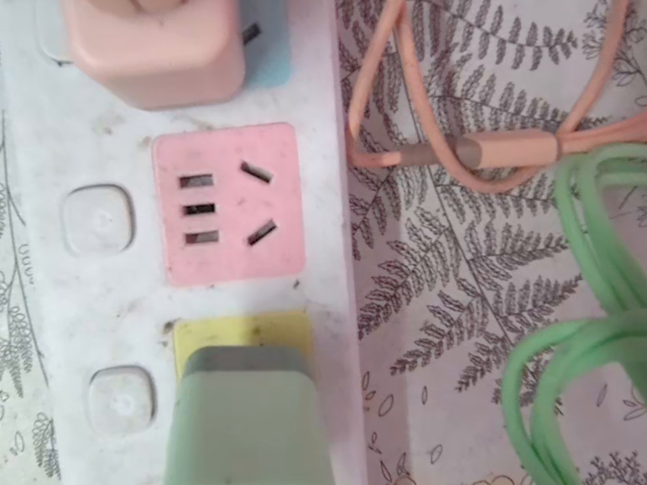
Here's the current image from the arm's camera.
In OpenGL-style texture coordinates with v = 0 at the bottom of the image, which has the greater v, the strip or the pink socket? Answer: the strip
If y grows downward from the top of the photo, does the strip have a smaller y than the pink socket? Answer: yes
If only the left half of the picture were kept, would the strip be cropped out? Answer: no
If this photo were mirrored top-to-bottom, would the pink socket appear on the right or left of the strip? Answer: right
